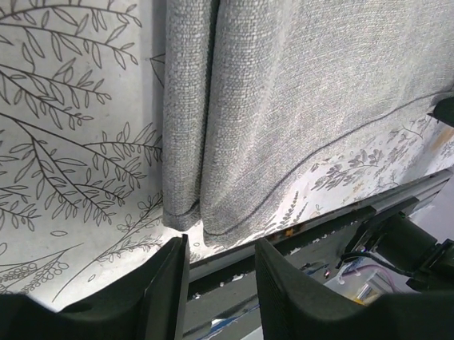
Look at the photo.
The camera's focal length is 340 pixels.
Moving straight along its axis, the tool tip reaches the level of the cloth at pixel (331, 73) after 0.066 m.
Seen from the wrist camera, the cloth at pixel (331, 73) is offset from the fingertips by 0.053 m to the right.
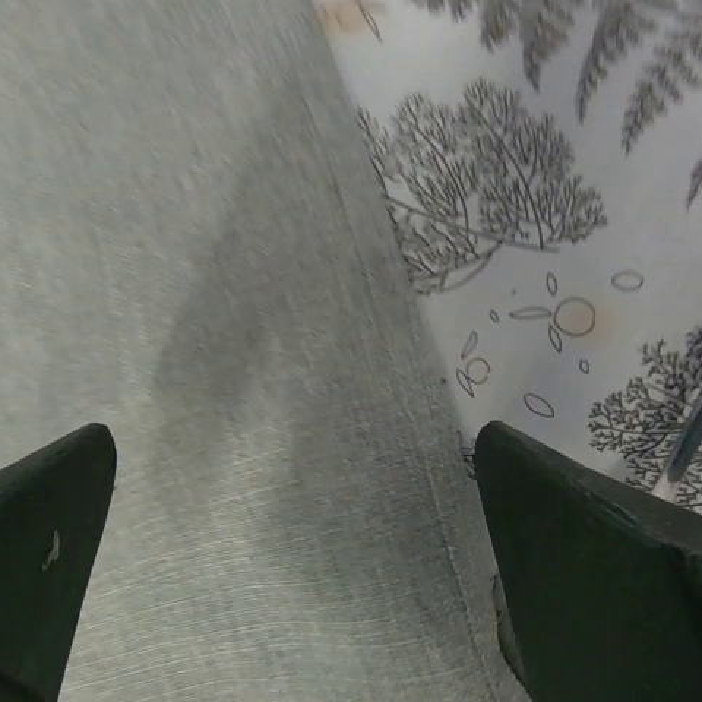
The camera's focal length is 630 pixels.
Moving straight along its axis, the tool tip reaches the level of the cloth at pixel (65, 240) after 0.071 m.
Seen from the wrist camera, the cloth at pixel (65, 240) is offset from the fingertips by 0.071 m to the left.
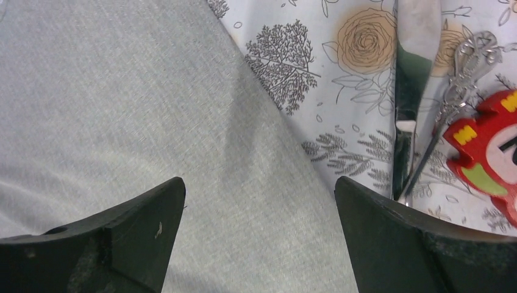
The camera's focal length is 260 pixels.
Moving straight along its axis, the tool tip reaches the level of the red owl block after 0.013 m.
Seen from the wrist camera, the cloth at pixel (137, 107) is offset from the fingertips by 0.111 m to the left.
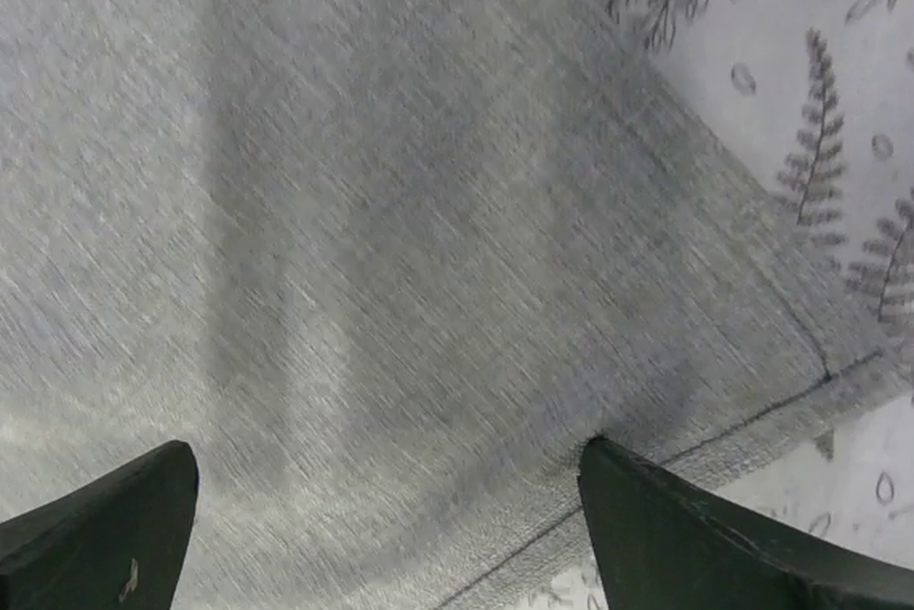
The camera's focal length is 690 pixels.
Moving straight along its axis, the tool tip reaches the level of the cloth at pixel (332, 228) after 0.041 m.
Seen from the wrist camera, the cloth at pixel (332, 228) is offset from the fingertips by 0.013 m to the left.
